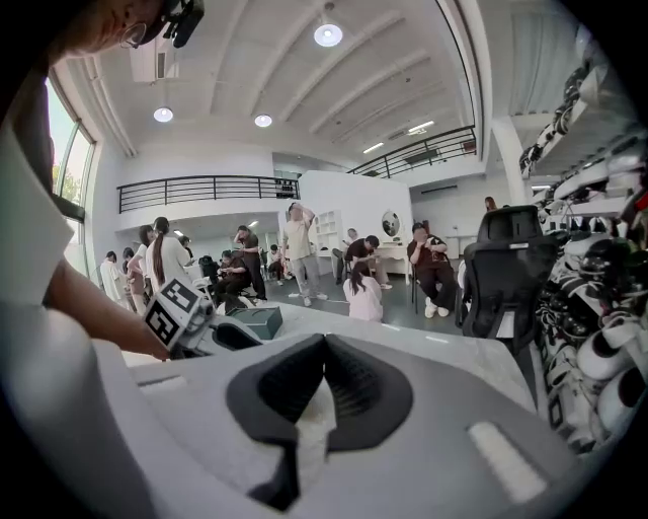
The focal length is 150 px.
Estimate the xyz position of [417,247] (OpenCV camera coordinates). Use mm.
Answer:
(1208, -141, 1783)

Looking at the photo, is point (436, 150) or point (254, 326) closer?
point (254, 326)

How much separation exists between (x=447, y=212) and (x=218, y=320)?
5.957 m

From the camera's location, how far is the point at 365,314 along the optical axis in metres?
1.541

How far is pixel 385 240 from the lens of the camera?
11.440ft

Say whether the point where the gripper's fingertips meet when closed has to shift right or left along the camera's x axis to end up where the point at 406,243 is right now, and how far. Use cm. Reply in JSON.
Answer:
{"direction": "right", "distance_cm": 180.6}

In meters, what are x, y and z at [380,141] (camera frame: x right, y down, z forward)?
(2.930, -6.089, 6.518)

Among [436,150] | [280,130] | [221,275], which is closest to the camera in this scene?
[221,275]

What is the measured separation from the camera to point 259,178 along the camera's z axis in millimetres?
4996

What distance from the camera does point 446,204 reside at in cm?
405.8

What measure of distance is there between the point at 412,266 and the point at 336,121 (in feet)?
22.915

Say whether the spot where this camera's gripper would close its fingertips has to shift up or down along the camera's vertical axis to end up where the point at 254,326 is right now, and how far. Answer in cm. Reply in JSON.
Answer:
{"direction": "down", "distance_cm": 21.2}

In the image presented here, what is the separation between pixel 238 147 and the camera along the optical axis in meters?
4.502

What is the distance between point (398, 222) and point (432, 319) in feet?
7.515

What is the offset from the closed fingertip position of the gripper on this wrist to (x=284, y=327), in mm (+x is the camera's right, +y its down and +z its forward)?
(-167, 250, 520)

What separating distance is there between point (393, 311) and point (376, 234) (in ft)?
7.103

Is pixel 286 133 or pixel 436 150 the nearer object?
pixel 436 150

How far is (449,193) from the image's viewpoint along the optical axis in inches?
152.95

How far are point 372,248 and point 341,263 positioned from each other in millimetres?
1261

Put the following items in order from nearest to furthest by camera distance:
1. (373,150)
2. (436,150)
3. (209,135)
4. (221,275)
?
(221,275)
(436,150)
(209,135)
(373,150)

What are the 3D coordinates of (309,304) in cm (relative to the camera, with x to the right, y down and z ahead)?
(-26.8, 85.6, 277.8)

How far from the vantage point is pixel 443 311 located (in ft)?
4.990

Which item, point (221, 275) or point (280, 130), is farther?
point (280, 130)

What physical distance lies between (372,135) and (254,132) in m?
5.525

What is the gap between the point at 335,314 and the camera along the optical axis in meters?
0.691

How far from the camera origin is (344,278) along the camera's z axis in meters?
4.002

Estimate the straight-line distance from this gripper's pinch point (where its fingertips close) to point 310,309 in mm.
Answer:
713
